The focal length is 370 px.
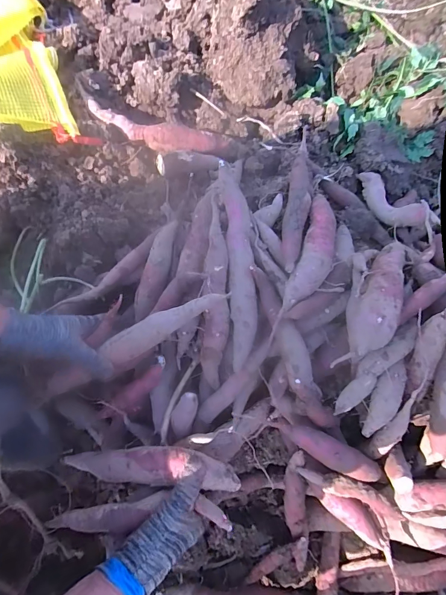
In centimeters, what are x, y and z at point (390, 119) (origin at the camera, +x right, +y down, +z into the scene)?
(32.8, -34.9, 72.0)

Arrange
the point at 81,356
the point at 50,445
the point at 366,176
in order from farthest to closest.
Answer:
the point at 366,176
the point at 50,445
the point at 81,356

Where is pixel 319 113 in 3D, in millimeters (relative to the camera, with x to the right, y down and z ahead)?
(163, -311, 626)

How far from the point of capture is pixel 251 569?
0.508 metres

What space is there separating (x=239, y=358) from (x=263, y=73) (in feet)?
1.594

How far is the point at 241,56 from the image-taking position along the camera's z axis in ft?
2.047

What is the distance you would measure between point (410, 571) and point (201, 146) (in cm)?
65.1

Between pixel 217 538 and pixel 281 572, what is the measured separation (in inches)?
3.83

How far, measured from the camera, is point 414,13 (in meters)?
0.728

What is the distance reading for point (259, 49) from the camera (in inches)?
24.36

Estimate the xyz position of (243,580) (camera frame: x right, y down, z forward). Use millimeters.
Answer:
(28, 375, 503)

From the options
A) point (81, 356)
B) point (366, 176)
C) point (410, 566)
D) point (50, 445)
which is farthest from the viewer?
point (366, 176)

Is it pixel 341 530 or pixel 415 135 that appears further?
pixel 415 135

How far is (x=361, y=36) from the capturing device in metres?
0.771

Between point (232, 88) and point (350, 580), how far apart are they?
774mm

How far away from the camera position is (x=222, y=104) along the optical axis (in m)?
0.691

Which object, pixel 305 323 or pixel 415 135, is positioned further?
pixel 415 135

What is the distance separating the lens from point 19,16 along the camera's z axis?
0.648 meters

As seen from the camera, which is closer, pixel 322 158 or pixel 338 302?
pixel 338 302

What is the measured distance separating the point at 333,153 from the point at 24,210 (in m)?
0.500

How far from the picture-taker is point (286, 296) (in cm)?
43.7

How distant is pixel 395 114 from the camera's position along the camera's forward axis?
0.713 m

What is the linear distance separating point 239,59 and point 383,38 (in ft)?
1.154
